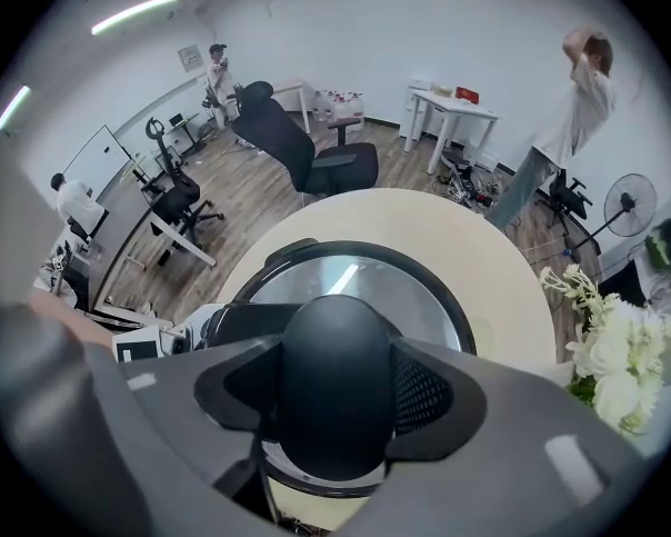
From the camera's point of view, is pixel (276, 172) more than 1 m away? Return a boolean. True
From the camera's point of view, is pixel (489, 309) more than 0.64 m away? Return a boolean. False
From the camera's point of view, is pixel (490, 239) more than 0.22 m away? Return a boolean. True
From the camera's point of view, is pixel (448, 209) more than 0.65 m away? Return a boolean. False
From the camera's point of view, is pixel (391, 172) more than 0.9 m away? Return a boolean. True
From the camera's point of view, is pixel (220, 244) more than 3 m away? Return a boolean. False
